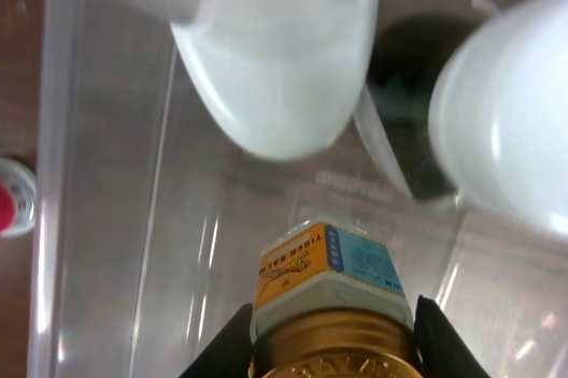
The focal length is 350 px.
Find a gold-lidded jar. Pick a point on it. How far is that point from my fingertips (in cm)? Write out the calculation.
Where the fingertips would meet: pixel (314, 320), depth ≈ 9.5 cm
Gold-lidded jar: pixel (341, 347), depth ≈ 6.8 cm
Forward = object depth - fingertip depth = 6.8 - 9.5 = -2.7 cm
Right of the fingertips ≈ 0.5 cm
Down from the fingertips ≈ -0.5 cm
Distance = √(forward² + right² + down²) = √((-2.7)² + 0.5² + (-0.5)²) = 2.8 cm
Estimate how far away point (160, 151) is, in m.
0.15
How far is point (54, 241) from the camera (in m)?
0.16
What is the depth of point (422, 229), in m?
0.16
